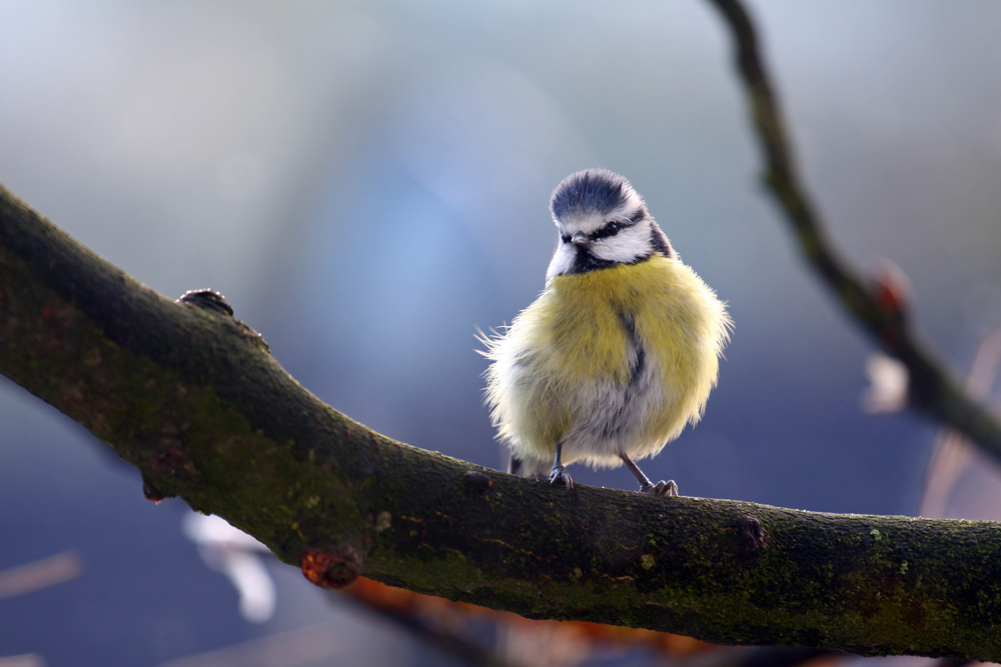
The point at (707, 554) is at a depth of 0.145m.
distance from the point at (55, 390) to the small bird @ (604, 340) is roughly 0.106m
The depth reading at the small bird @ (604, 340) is 0.191m.
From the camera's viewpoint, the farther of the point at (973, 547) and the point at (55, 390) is the point at (973, 547).
